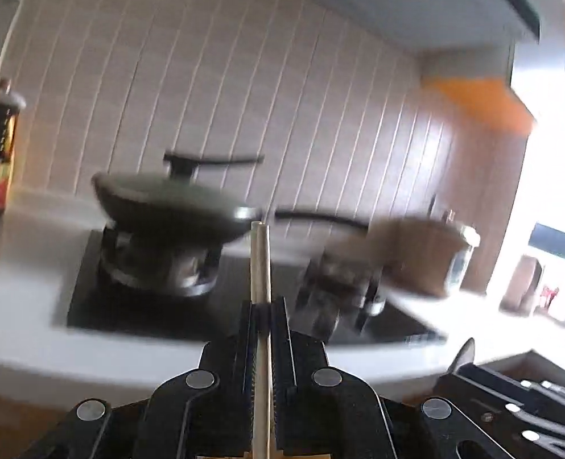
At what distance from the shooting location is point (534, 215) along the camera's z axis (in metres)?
1.32

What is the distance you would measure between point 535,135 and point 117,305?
1560 millimetres

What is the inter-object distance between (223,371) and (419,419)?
50 millimetres

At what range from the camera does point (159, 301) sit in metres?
0.51

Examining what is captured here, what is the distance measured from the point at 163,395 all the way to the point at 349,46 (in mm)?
1092

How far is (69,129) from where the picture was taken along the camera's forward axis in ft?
2.32

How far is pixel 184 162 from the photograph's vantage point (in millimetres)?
587

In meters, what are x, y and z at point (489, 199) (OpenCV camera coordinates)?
(0.918, -0.130, 1.355)

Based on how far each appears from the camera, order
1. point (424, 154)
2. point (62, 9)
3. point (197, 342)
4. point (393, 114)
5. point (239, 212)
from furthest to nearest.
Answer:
point (424, 154)
point (393, 114)
point (62, 9)
point (239, 212)
point (197, 342)

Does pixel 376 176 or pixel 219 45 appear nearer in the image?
pixel 219 45

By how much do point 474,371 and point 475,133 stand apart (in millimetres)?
1408

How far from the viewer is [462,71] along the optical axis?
3.072ft

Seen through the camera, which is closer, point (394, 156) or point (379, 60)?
point (379, 60)

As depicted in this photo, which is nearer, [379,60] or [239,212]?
[239,212]

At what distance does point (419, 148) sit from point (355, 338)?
0.84 meters

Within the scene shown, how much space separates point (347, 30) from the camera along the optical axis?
94.1 cm

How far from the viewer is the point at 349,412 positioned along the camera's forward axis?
70 mm

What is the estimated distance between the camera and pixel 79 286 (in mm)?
458

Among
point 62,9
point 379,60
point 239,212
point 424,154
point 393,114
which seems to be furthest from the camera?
point 424,154

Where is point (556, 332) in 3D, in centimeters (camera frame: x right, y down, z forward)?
(106.0, 39.7, 100.3)

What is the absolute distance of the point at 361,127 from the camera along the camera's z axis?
1.05 meters

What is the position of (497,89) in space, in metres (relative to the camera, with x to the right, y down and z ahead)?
(0.686, -0.438, 0.897)

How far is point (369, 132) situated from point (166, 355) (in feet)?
3.04
